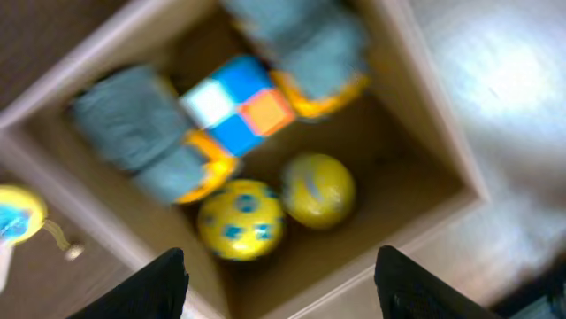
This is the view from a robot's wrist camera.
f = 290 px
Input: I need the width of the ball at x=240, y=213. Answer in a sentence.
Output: The ball at x=240, y=213 is roughly 6.3 cm across.
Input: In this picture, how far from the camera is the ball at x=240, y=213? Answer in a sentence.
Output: The camera sees the ball at x=240, y=213 at a depth of 20.9 cm.
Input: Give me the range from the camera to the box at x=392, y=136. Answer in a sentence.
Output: Measured from the camera, the box at x=392, y=136 is 25.2 cm away.
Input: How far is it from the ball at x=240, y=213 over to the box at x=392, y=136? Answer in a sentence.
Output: A string stretched from the ball at x=240, y=213 to the box at x=392, y=136 would measure 14.6 cm.
